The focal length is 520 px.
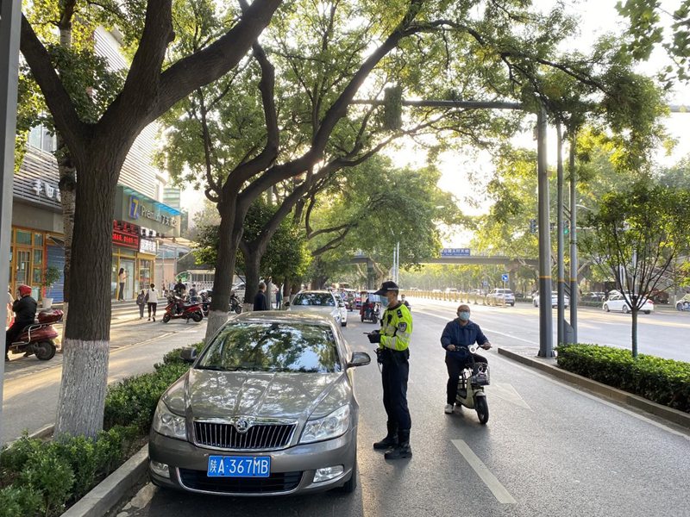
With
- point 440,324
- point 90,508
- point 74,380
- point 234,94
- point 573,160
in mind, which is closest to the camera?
point 90,508

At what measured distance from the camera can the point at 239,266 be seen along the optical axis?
63.6ft

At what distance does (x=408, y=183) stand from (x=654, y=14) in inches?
759

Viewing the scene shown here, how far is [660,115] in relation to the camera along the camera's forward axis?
9.73 metres

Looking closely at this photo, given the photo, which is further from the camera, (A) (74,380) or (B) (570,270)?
(B) (570,270)

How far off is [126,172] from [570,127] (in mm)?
25695

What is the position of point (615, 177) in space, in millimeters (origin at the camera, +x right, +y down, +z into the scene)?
(21672, -6464, 41656)

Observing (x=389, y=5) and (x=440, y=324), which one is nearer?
(x=389, y=5)

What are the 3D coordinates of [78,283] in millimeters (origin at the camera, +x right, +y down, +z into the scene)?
(-2452, 234, 4773)

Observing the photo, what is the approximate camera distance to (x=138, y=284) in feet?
114

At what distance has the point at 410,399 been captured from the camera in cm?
811

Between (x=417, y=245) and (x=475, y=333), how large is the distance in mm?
21887

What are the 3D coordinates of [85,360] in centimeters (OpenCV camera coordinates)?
(-238, 94, 478)

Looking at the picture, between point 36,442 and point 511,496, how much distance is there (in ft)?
13.0

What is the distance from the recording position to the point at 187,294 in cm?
2564

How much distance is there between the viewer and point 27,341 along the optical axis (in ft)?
36.4

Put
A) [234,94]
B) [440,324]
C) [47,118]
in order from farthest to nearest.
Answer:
[440,324], [234,94], [47,118]

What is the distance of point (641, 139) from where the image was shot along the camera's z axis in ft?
31.3

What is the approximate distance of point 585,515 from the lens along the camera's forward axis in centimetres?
395

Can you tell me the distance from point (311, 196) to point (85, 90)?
1341cm

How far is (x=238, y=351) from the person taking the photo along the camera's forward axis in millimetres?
5145

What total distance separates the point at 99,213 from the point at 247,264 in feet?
34.1

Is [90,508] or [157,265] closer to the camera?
[90,508]
